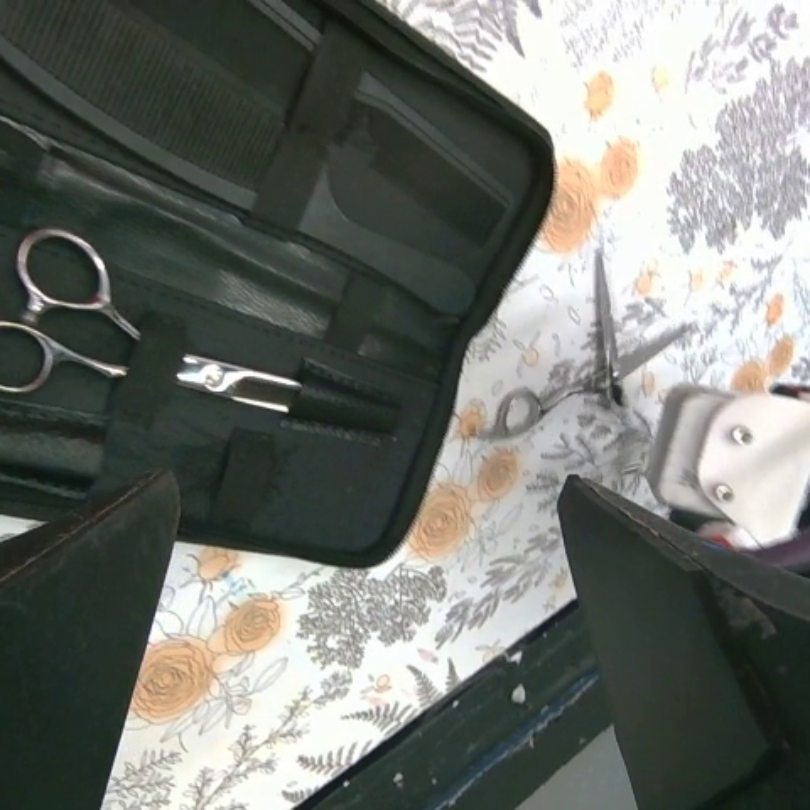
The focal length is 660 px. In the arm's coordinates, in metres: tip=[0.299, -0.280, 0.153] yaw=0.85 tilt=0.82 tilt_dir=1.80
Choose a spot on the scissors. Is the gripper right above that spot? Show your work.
Scissors: pixel (206, 375)
Where the gripper would land: (203, 394)
Error right in the picture: about 0.002 m
Error up in the picture: about 0.007 m
Picture right, in the arm's axes = (cos(yaw), sin(yaw)) = (cos(0.85), sin(0.85)) = (0.660, 0.751)
Picture up, in the arm's axes = (-sin(yaw), cos(yaw)) = (-0.751, 0.660)
Move = error right * picture right + error up * picture up = 0.002 * (0.660, 0.751) + 0.007 * (-0.751, 0.660) = (-0.004, 0.006) m
Goal = tip + move = (0.299, -0.280) + (-0.004, 0.006) = (0.295, -0.274) m
Length of the move = sqrt((-0.004)^2 + 0.006^2) = 0.007 m
Lined up (within 0.02 m)? 0.007 < 0.02, so yes
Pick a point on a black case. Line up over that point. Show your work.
Black case: pixel (307, 201)
Where the gripper would land: (203, 394)
Error right in the picture: about 0.042 m
Error up in the picture: about 0.070 m
Picture right, in the arm's axes = (cos(yaw), sin(yaw)) = (cos(0.85), sin(0.85)) = (0.660, 0.751)
Picture up, in the arm's axes = (-sin(yaw), cos(yaw)) = (-0.751, 0.660)
Move = error right * picture right + error up * picture up = 0.042 * (0.660, 0.751) + 0.070 * (-0.751, 0.660) = (-0.025, 0.078) m
Goal = tip + move = (0.299, -0.280) + (-0.025, 0.078) = (0.274, -0.202) m
Length of the move = sqrt((-0.025)^2 + 0.078^2) = 0.082 m
Lined up already (within 0.02 m)? 0.082 >= 0.02, so no
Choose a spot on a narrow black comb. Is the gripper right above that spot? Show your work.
Narrow black comb: pixel (97, 58)
Where the gripper would land: (203, 394)
Error right in the picture: about -0.029 m
Error up in the picture: about 0.110 m
Picture right, in the arm's axes = (cos(yaw), sin(yaw)) = (cos(0.85), sin(0.85)) = (0.660, 0.751)
Picture up, in the arm's axes = (-sin(yaw), cos(yaw)) = (-0.751, 0.660)
Move = error right * picture right + error up * picture up = -0.029 * (0.660, 0.751) + 0.110 * (-0.751, 0.660) = (-0.102, 0.051) m
Goal = tip + move = (0.299, -0.280) + (-0.102, 0.051) = (0.197, -0.229) m
Length of the move = sqrt((-0.102)^2 + 0.051^2) = 0.114 m
Lined up (within 0.02 m)? 0.114 >= 0.02, so no
